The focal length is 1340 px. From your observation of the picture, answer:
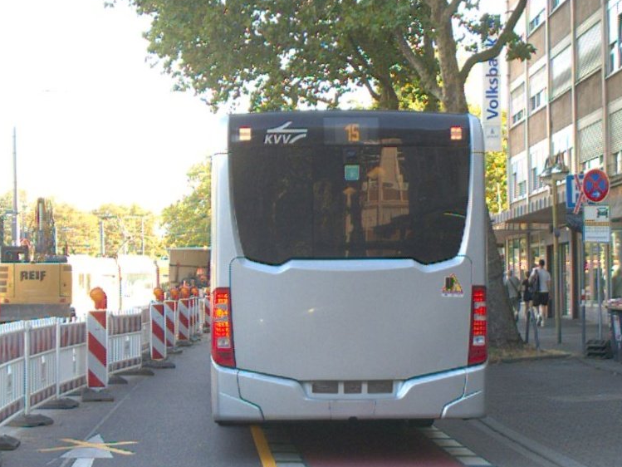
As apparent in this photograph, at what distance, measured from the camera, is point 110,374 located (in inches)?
726

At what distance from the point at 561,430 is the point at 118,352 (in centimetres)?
930

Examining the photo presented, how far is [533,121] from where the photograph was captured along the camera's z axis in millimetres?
49630

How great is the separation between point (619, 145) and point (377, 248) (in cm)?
2782

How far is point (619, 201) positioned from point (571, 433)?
1599cm

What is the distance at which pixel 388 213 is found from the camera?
11.7 meters

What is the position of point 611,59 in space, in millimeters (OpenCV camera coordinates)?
(8714, -4797, 39215)

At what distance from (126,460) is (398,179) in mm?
3368

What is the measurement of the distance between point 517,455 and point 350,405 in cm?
194

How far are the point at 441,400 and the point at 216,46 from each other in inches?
976

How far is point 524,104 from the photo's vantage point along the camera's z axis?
168 ft

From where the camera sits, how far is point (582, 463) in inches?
472

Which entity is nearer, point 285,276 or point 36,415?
point 285,276

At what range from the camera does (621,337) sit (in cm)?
2353

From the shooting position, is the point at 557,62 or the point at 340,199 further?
the point at 557,62

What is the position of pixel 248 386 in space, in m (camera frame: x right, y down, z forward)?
(-0.54, 1.26, 11.53)

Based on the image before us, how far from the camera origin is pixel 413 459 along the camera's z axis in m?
12.2

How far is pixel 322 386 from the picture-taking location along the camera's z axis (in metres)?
11.6

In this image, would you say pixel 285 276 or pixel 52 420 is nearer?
pixel 285 276

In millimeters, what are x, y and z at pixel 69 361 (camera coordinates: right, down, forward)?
(-3269, 1643, 18060)

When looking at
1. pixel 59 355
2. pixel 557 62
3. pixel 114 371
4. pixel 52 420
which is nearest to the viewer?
pixel 52 420

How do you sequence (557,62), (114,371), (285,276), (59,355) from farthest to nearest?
(557,62) > (114,371) > (59,355) > (285,276)

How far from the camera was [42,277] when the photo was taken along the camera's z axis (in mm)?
44207
